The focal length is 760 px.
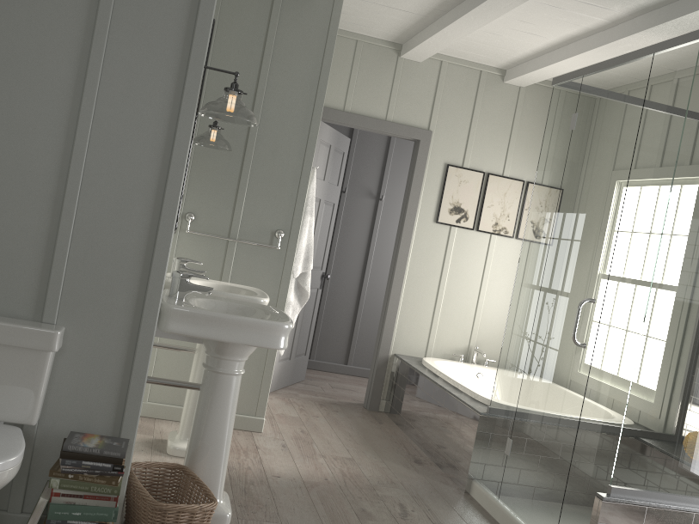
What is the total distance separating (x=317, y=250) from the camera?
620 cm

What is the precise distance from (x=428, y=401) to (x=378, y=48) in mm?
2620

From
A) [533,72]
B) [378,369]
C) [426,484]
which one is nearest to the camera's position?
[426,484]

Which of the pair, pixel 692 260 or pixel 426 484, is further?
pixel 426 484

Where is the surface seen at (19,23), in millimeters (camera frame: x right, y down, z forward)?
(-1136, -822, 2568)

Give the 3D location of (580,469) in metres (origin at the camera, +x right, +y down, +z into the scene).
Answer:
(1.00, 0.90, 3.33)

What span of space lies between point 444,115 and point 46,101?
373cm

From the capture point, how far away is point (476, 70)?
19.3 ft

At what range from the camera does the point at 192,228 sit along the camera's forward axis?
448 cm

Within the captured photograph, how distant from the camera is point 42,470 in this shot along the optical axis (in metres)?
2.70

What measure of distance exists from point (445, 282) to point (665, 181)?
2909mm

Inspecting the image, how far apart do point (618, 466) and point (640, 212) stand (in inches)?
41.3

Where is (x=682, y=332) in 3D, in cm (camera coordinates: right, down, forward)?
(134, 28, 313)

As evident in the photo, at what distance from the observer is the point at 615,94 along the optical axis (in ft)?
11.8

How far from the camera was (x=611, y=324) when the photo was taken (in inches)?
130

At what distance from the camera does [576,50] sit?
16.0ft

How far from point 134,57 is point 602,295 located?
220cm

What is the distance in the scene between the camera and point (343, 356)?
23.5 ft

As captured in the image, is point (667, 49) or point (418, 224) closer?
point (667, 49)

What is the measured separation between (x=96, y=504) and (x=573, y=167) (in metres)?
2.70

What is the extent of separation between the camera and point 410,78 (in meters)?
5.76

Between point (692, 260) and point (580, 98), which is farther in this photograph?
point (580, 98)

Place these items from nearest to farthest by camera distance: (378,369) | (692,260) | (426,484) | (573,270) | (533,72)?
(692,260) < (573,270) < (426,484) < (533,72) < (378,369)
